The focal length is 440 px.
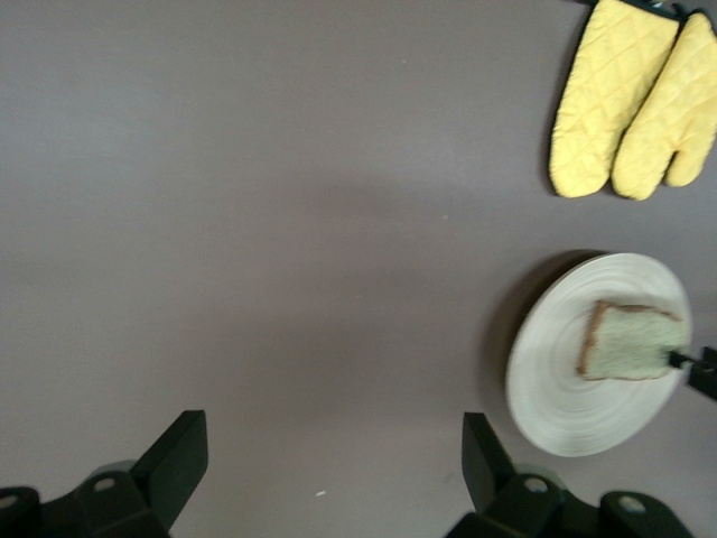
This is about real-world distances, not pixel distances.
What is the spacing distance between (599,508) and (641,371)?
0.63 metres

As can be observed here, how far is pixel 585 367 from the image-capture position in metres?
0.60

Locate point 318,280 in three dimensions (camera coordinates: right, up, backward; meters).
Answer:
(-0.050, -0.008, -0.502)

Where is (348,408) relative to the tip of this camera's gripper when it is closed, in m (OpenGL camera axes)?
(-0.006, -0.109, -0.389)

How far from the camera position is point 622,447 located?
2.339 ft

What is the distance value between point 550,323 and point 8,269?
2.034 ft

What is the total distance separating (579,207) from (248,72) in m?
0.45

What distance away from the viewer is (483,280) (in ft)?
1.85

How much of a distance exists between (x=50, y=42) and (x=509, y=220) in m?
0.51

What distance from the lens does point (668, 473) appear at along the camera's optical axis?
0.76 meters

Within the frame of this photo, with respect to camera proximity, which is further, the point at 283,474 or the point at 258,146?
the point at 283,474

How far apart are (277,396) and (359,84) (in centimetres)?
36.8

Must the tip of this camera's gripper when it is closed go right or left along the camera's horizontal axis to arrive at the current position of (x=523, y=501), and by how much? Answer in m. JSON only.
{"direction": "right", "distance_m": 0.047}

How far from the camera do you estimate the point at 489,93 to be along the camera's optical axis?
505 millimetres

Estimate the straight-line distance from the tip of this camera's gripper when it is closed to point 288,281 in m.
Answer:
0.34

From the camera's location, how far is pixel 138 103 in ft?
1.35

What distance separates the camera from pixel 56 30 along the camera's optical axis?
1.254 feet

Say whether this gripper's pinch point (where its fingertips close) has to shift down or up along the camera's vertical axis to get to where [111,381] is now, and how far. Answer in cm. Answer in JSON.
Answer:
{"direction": "down", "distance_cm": 5.4}

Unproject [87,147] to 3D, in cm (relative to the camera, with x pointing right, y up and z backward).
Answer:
(-26.0, 12.0, -40.9)

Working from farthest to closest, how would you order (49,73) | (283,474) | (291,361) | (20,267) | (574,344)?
(574,344) → (283,474) → (291,361) → (20,267) → (49,73)

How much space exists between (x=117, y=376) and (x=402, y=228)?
1.170ft

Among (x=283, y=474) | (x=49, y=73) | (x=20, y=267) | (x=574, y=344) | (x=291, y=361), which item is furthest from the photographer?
(x=574, y=344)

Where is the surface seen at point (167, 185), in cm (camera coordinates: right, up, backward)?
(-19.6, 8.9, -43.5)

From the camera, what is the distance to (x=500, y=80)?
1.656 ft

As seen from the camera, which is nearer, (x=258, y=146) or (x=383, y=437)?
(x=258, y=146)

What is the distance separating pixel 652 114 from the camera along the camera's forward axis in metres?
0.53
